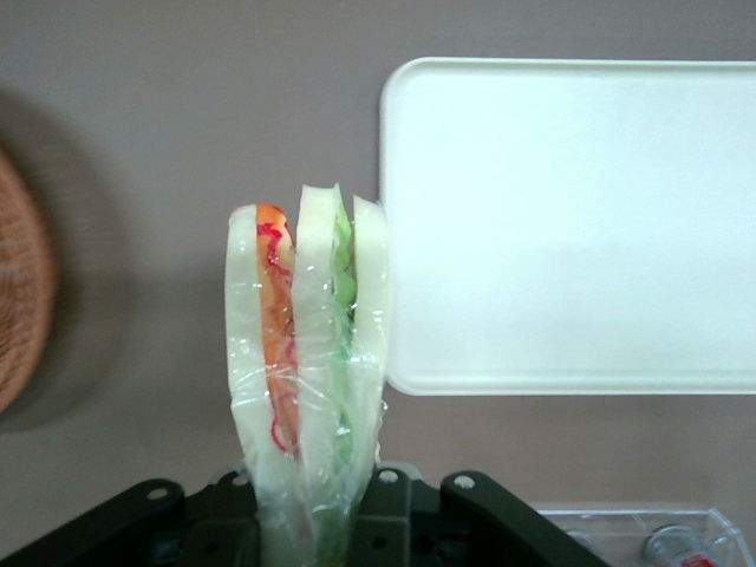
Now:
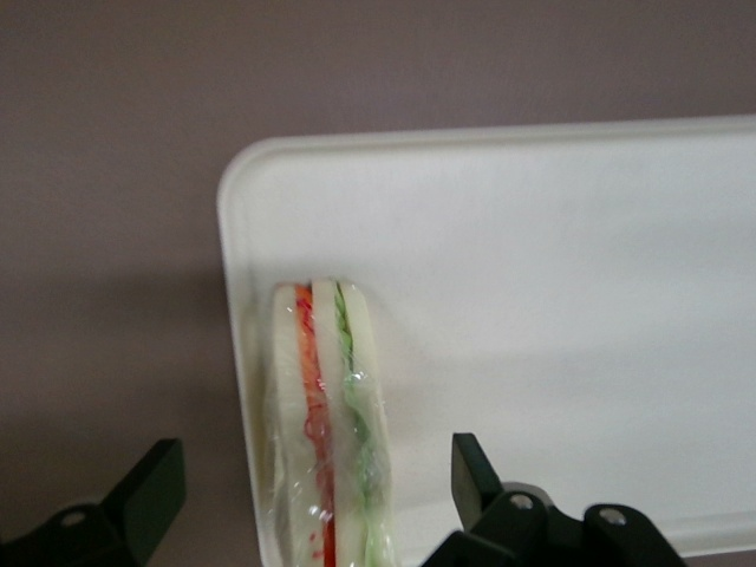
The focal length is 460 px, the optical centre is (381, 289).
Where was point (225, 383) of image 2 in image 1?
hidden
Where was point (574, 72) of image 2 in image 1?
[639, 21]
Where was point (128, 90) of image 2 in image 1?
[328, 17]
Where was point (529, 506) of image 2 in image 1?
on the gripper
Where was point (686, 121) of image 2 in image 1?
[720, 61]
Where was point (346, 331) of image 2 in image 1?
moved
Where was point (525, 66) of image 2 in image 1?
[603, 15]
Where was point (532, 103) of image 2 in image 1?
[606, 42]
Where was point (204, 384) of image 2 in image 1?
hidden
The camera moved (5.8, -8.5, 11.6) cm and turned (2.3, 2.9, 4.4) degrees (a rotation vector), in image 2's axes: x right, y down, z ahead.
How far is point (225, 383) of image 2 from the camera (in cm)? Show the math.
In image 1: hidden, so can't triangulate
Estimated depth ≈ 26.2 cm
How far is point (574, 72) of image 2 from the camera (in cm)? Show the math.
In image 1: (639, 21)
Lens distortion: small
With the camera's turn undone = (639, 21) rotated by (-2.3, -2.9, -4.4) degrees = (585, 34)
Disparity in y = 34 - 72 = -38 px
Pixels from centre = 34 - 289 = -255 px
Depth = (focal length · move down - pixels from centre · move ahead) / disparity = (460 · (-8.5) - (-255) · 11.6) / (-38) = (-3910 - (-2958)) / (-38) = -952 / (-38) = 25.1 cm
